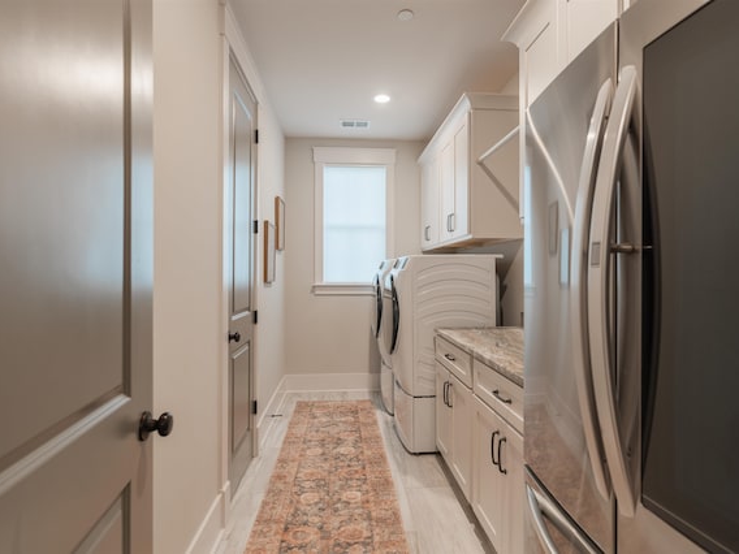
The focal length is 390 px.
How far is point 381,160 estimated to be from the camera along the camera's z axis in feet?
14.3

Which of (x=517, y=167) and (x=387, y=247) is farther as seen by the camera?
(x=387, y=247)

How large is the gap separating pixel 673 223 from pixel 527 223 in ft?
1.77

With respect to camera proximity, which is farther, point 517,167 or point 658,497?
point 517,167

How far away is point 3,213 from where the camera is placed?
0.46 meters

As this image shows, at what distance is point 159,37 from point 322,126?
109 inches

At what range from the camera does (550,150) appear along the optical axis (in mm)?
962

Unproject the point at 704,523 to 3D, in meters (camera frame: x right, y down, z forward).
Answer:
(0.49, 0.36, 0.56)

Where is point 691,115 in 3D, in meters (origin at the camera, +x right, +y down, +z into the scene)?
(0.48, -0.24, 0.57)

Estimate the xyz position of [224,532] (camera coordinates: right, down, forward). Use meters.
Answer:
(-0.73, 1.28, 1.95)

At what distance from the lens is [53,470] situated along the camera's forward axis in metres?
0.55

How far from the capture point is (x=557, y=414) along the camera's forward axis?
0.93m

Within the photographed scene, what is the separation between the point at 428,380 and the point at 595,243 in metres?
2.21

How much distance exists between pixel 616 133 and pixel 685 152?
0.12m

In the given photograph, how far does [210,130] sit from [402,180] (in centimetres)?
280

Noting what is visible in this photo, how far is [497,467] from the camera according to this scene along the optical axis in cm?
164

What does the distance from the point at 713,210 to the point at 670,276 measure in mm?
117

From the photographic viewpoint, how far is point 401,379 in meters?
2.94

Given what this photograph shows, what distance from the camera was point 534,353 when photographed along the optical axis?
3.49 ft

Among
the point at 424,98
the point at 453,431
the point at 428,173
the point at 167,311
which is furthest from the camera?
the point at 428,173

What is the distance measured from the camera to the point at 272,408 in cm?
357

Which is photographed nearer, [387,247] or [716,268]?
[716,268]

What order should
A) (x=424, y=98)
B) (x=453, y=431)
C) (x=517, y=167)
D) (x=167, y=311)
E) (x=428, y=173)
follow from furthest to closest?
1. (x=428, y=173)
2. (x=424, y=98)
3. (x=517, y=167)
4. (x=453, y=431)
5. (x=167, y=311)
